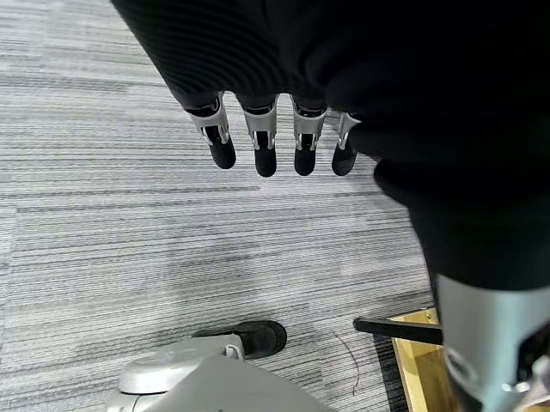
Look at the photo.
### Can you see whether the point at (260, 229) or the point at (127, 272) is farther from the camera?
the point at (260, 229)

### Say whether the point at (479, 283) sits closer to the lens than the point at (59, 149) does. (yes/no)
yes

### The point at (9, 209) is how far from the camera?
53.0 centimetres

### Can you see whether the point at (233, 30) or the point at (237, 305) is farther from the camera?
the point at (237, 305)

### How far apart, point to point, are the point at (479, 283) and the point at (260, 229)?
60.4 centimetres

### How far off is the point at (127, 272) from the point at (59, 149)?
31.8 centimetres

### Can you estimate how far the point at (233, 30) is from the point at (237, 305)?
57.9 centimetres

